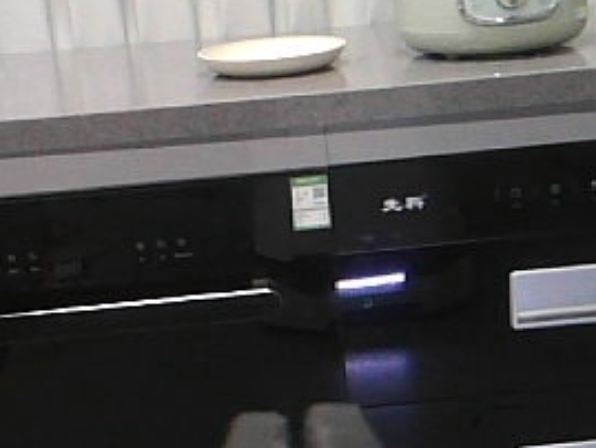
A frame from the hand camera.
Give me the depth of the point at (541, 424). about 1397 millimetres
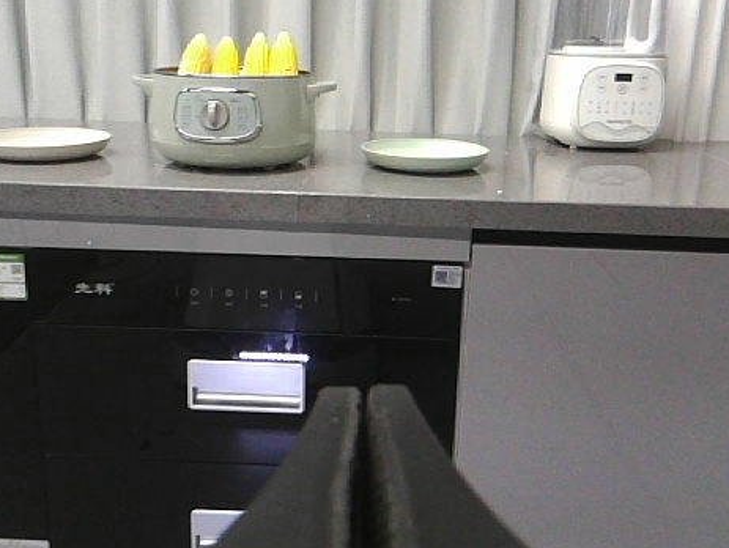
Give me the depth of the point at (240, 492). about 1152 millimetres
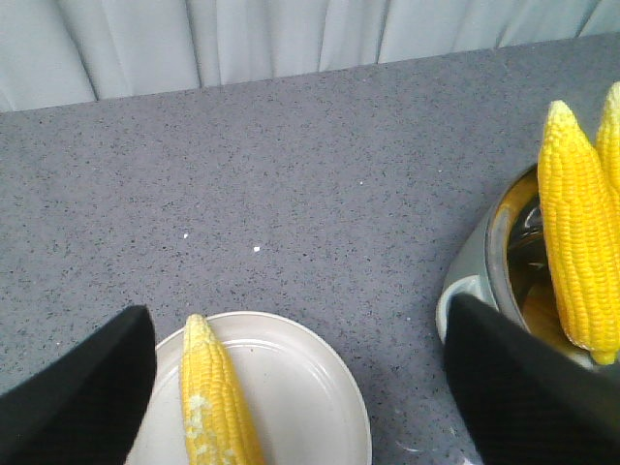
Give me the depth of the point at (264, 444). about 371 millimetres
